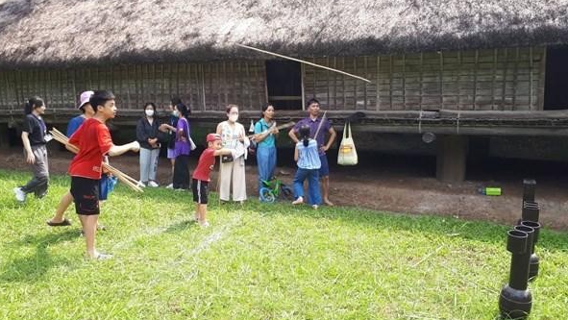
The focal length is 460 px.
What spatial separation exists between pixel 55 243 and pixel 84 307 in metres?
1.96

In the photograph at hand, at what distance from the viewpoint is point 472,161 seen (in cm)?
1056

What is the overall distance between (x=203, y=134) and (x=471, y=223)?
31.4ft

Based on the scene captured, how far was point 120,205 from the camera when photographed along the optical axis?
736 centimetres

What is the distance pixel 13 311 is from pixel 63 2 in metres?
11.0

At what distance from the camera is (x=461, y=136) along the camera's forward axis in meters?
8.44

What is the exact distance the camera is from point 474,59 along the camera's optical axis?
7922 mm

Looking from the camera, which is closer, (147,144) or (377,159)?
(147,144)

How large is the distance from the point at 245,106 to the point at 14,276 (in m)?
6.22

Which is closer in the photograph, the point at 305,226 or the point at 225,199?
the point at 305,226

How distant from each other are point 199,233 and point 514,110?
5.62 m

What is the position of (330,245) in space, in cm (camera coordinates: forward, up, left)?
(552, -102, -55)

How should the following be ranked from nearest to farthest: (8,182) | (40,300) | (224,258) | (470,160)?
(40,300), (224,258), (8,182), (470,160)

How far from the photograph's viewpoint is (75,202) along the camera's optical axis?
16.6ft

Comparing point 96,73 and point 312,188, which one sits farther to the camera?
point 96,73

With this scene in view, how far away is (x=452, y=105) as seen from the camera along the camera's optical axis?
825 centimetres

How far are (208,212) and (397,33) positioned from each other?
4.27 m

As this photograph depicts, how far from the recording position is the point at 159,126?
9.47m

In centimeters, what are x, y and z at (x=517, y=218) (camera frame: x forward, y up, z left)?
(676, -86, -344)

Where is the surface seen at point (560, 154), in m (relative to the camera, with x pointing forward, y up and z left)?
(10.44, 0.13, -6.30)

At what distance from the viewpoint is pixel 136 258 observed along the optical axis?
5150 millimetres

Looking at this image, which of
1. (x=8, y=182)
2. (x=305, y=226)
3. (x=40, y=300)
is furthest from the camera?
(x=8, y=182)

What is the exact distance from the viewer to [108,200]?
7617 mm
